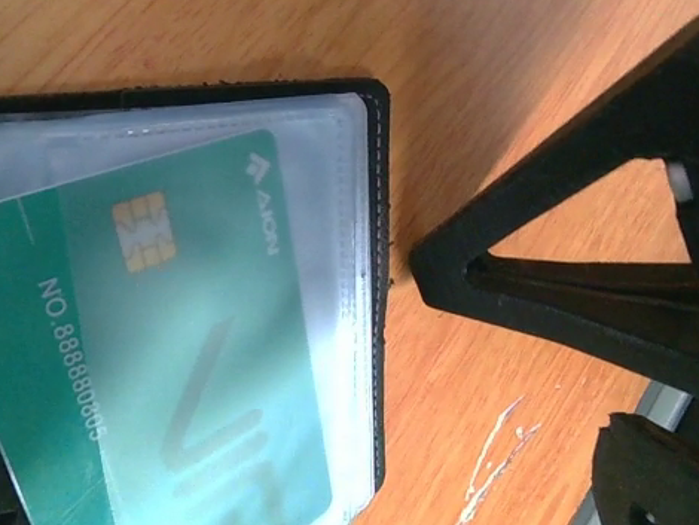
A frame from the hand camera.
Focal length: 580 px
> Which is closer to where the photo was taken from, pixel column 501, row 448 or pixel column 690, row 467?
Pixel column 690, row 467 is closer to the camera.
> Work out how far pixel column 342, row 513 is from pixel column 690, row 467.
Around 81 millimeters, point to point.
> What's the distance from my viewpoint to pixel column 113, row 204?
Somewhere near 78 millimeters.
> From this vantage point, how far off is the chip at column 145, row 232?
Roughly 83 millimeters.
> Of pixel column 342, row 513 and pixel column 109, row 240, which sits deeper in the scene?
Pixel column 342, row 513 is the farther one.
